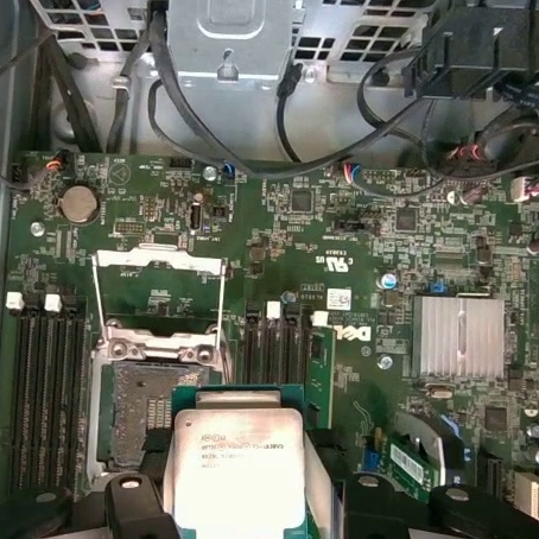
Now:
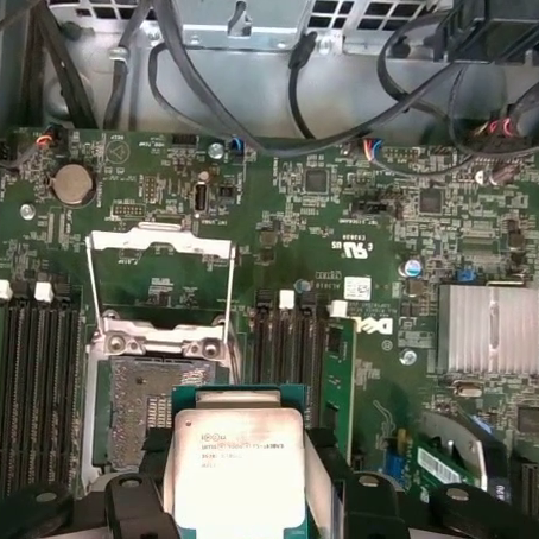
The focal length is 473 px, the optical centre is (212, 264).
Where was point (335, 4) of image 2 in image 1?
[318, 40]
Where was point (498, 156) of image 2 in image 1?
[466, 179]
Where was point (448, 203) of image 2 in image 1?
[422, 221]
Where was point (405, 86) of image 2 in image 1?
[382, 115]
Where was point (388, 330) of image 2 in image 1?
[367, 337]
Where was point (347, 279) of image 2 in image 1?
[329, 291]
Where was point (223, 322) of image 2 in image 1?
[216, 330]
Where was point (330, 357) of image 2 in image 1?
[313, 363]
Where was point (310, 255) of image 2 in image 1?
[295, 269]
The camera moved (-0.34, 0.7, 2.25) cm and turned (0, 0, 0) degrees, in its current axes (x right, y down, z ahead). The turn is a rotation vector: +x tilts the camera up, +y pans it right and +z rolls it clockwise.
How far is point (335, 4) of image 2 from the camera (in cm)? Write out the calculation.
Same point in image 1: (318, 40)
Lens distortion: small
With the camera's turn undone = (318, 40) rotated by (0, 0, 0) degrees = (318, 40)
Shift in y = 40 - 4 = 36 px
Pixels from centre = 40 - 264 = -224 px
Depth = (focal length * move down - pixels from centre * move ahead) / shift = (473 * 0.7 - (-224) * 2.25) / 36 = (331.1 - (-504)) / 36 = 835.1 / 36 = 23.2 cm
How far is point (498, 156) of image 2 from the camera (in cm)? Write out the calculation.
Same point in image 1: (466, 179)
Lens distortion: small
With the camera's turn undone = (466, 179) rotated by (0, 0, 0) degrees = (466, 179)
Shift in x = 466 - 498 = -32 px
Pixels from centre = 466 - 212 = 254 px
Depth = (focal length * move right - pixels from centre * move ahead) / shift = (473 * (-0.34) - 254 * 2.25) / (-32) = (-160.82 - 571.5) / (-32) = -732.32 / (-32) = 22.9 cm
